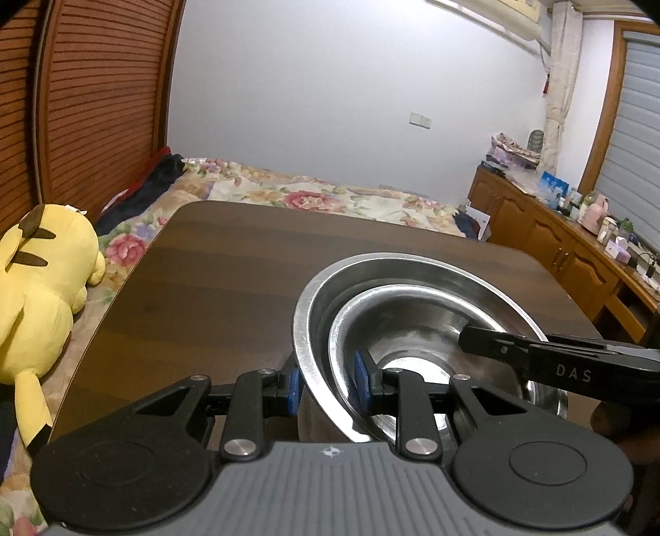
What depth would a depth sensor at the camera report for the surface at [93, 203]? Write numbers in words.
Answer: Sixty-nine centimetres.
What depth would a depth sensor at the camera report for the wooden cabinet near [557, 247]? Write numbers in words.
Answer: One hundred thirty-two centimetres.
What depth would a depth sensor at the camera report for the dark wooden table near [227, 268]? Write numbers in words.
Answer: Thirty-two centimetres.
What depth would a depth sensor at the camera report for the smaller inner bowl near [416, 321]? Write numbers in words.
Answer: Twenty-two centimetres.
What depth would a depth sensor at the camera report for the floral bed near [309, 198]? Write numbers in words.
Answer: One hundred twenty-five centimetres.
What depth would a depth sensor at the camera report for the wide outer bowl near [412, 270]? Write numbers in words.
Answer: Twenty-two centimetres.
Checking: how far is the surface at [297, 212] from my camera right now? Write numbers in words.
Answer: Forty-six centimetres.
